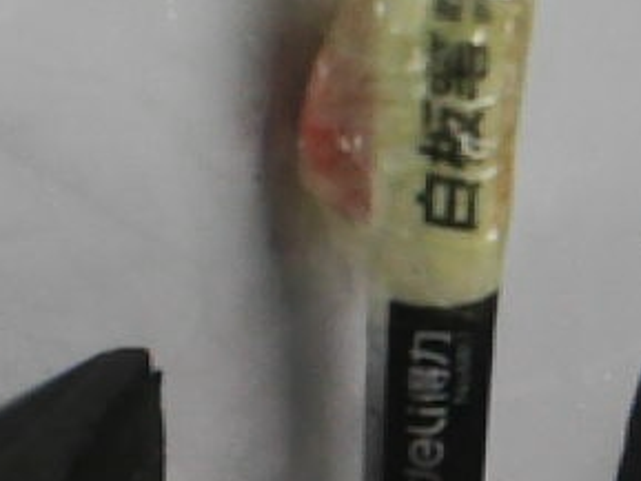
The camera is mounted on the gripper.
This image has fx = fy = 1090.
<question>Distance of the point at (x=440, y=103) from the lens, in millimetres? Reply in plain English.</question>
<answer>102 mm from the camera.</answer>
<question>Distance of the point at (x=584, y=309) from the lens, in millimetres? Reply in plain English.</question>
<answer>183 mm from the camera.</answer>
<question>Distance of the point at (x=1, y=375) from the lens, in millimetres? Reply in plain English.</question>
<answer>114 mm from the camera.</answer>
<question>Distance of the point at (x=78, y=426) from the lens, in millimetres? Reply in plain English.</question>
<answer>97 mm from the camera.</answer>
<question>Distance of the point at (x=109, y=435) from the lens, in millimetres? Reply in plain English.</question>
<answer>100 mm from the camera.</answer>
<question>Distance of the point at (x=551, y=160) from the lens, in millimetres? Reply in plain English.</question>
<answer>162 mm from the camera.</answer>
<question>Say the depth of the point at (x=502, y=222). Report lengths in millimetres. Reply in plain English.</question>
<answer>It's roughly 117 mm from the lens.</answer>
